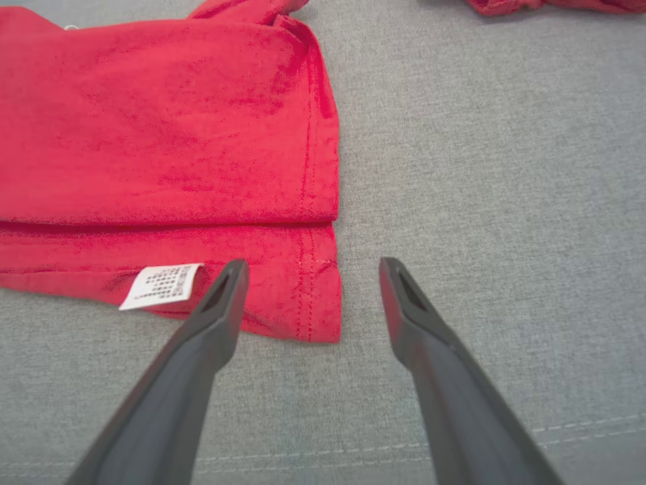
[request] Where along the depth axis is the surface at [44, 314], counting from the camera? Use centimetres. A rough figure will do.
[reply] 16 centimetres from the camera.
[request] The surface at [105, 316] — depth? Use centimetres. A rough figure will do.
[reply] I'd estimate 16 centimetres.
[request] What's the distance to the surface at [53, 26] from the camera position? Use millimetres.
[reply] About 208 millimetres.
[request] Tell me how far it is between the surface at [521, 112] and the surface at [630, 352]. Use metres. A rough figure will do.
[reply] Just about 0.13 metres.
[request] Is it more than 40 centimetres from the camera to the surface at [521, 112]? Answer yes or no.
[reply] no
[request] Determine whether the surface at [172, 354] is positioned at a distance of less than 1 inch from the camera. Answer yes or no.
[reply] no
